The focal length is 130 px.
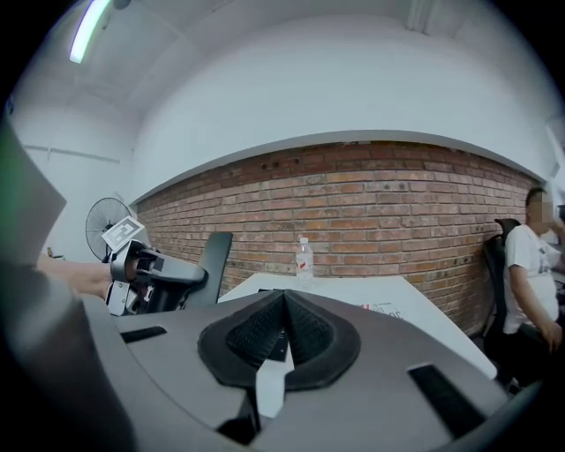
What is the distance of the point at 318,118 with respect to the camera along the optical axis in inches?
19.84

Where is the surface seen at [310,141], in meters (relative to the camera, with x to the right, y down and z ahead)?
(0.129, -0.402, 0.579)

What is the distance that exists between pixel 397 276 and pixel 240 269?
904mm

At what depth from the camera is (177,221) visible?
3.404ft

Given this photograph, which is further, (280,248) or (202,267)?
(280,248)

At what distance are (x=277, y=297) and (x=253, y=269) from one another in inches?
29.34

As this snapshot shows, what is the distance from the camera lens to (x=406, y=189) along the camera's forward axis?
51.5 cm

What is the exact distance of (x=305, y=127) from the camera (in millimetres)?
525

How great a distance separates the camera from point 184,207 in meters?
0.999

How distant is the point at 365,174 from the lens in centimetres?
58.1

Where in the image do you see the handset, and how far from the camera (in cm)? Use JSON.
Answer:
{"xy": [213, 263], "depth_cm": 19.9}

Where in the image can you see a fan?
(106, 226)

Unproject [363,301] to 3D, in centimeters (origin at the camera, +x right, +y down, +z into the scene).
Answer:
(29.5, 28.4, 41.1)

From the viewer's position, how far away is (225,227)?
33.34 inches

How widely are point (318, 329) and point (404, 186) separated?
0.781 metres

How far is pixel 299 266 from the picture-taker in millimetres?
527

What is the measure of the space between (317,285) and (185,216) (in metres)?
1.131

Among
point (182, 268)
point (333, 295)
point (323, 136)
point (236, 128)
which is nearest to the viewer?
point (182, 268)

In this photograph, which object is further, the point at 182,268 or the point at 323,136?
the point at 323,136
